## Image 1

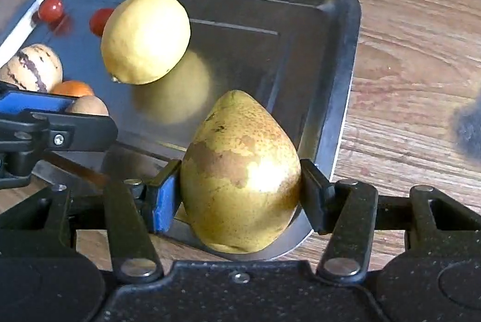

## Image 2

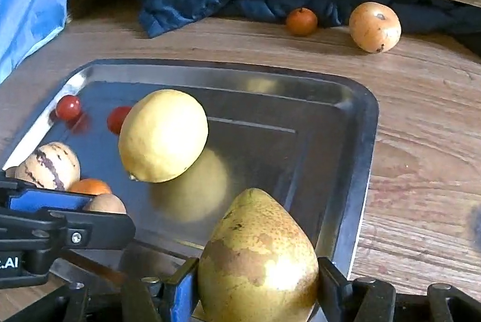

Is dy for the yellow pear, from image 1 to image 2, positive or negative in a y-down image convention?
Positive.

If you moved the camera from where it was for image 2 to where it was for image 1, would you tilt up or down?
Down.

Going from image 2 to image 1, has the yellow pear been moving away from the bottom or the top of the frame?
The bottom.

